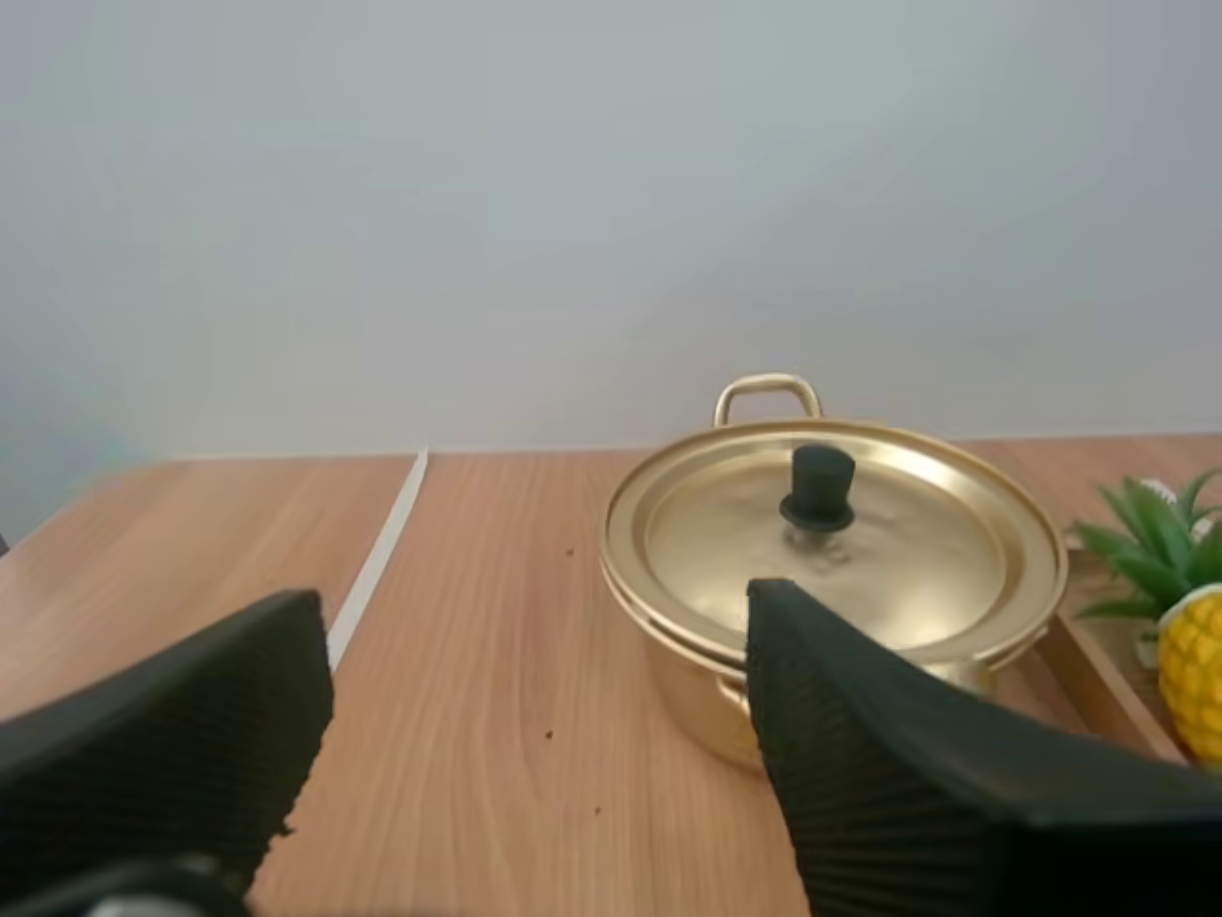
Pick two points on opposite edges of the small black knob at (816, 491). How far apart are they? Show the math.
Actual size ≈ 3.2 cm
Endpoints: (815, 530), (819, 446)
Apparent size = √((819 − 815)² + (530 − 446)²) = 84 px
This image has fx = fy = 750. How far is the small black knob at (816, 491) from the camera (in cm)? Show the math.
Depth = focal length × actual size ÷ apparent size = 750 × 3.2 ÷ 84 = 28.6 cm
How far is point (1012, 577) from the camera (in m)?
0.259
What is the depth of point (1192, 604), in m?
0.263
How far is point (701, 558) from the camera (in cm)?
27.8
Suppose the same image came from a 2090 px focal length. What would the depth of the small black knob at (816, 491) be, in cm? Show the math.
Depth = focal length × actual size ÷ apparent size = 2090 × 3.2 ÷ 84 = 79.6 cm
